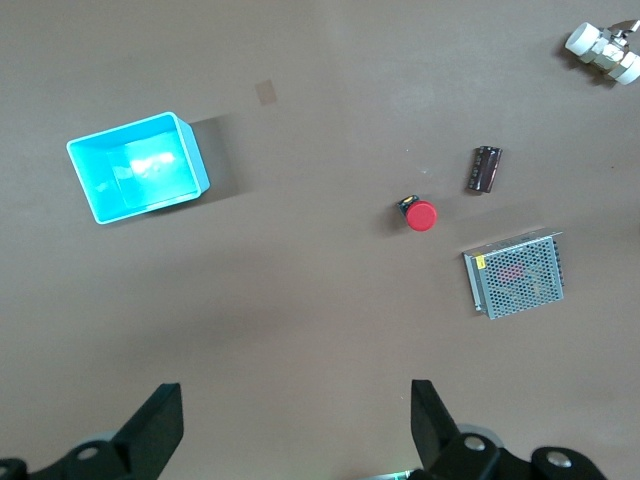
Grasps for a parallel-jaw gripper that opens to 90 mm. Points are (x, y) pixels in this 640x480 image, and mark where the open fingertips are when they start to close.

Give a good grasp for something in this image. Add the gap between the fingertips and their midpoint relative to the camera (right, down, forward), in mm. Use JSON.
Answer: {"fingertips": [[115, 116], [125, 154]], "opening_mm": 49, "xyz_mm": [-266, -143, 506]}

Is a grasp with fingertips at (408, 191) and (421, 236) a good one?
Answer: Yes

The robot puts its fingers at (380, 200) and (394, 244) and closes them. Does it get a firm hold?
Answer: No

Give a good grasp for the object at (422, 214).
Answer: [[404, 232], [427, 193]]

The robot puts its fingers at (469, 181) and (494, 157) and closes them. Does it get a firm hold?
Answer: No

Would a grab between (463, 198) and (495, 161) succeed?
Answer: No

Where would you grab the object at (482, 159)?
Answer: [[466, 166], [498, 172]]

